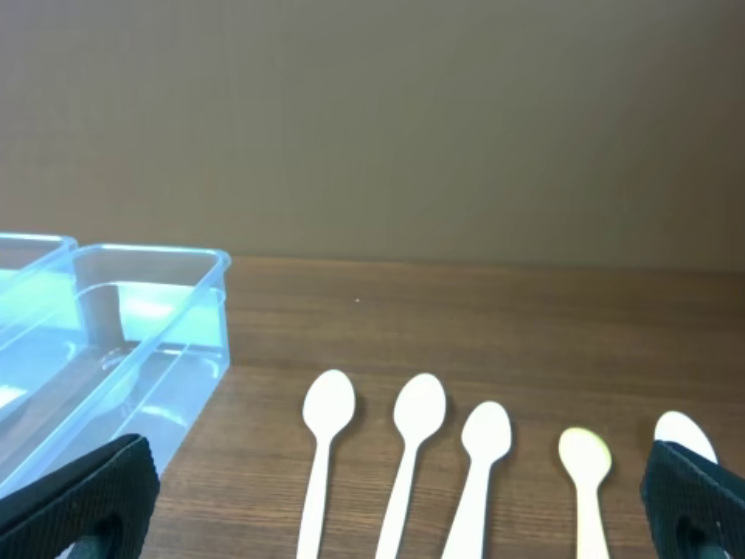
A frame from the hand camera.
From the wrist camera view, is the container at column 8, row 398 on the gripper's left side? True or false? True
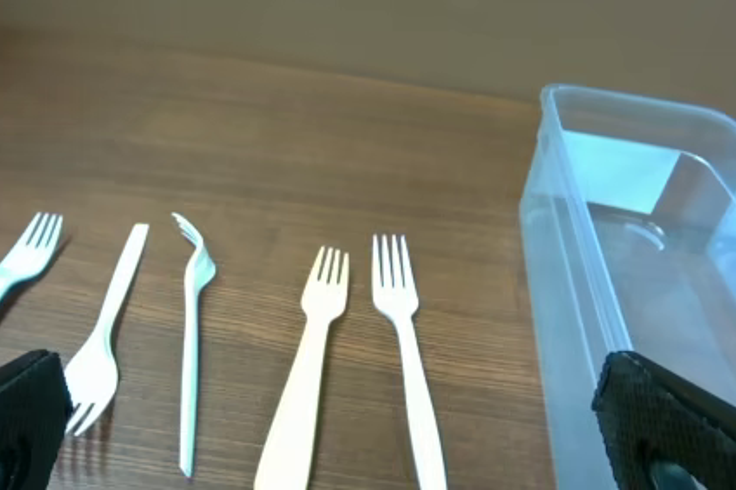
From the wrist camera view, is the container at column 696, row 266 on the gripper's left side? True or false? False
